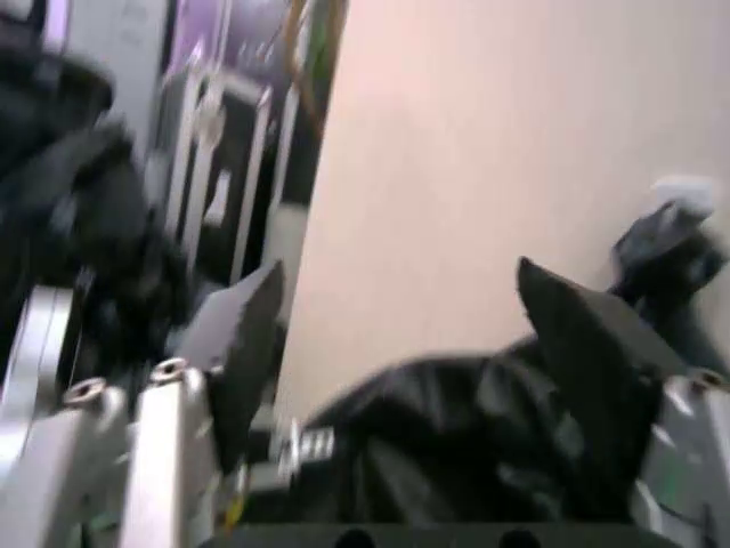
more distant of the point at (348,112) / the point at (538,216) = The point at (348,112).
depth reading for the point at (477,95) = 53.3 centimetres.
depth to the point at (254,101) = 112.8 centimetres.
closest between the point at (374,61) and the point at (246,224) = The point at (374,61).
